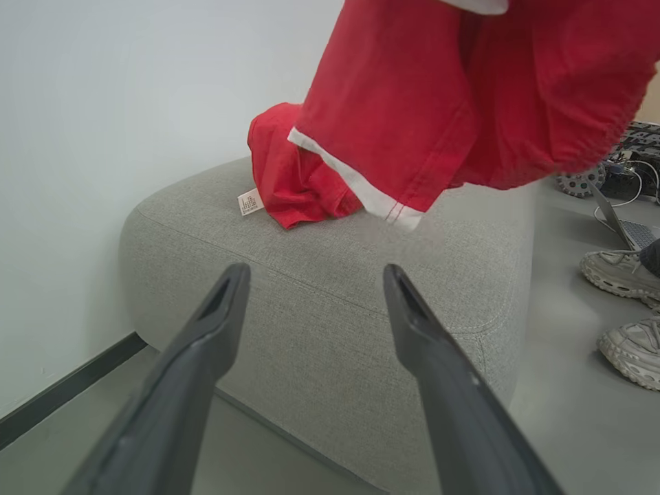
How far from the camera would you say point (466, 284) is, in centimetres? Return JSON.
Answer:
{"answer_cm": 34.8}
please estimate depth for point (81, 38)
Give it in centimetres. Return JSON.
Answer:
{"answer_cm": 40.6}
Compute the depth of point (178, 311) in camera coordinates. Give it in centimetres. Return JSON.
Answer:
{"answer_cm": 43.9}
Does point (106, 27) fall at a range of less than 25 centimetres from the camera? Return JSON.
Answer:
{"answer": false}
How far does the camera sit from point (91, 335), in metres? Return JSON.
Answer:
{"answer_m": 0.552}
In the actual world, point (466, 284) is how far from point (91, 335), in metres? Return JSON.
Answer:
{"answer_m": 0.606}
